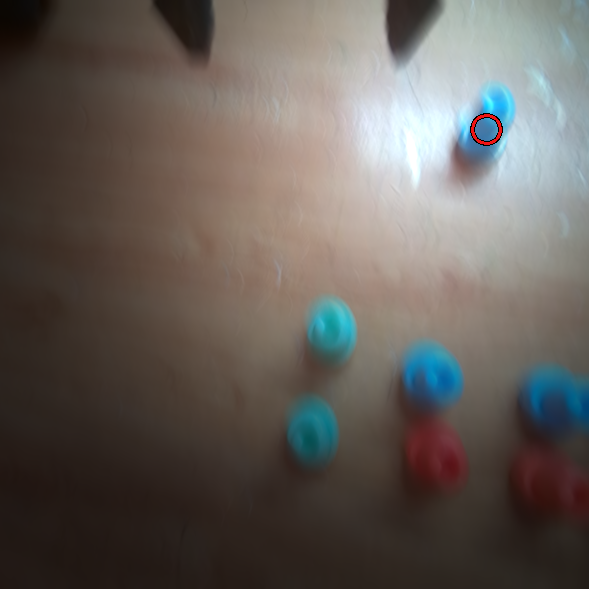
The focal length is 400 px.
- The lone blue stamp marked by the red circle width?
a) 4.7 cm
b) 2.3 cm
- b
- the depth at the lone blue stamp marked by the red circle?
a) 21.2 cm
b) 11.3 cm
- a
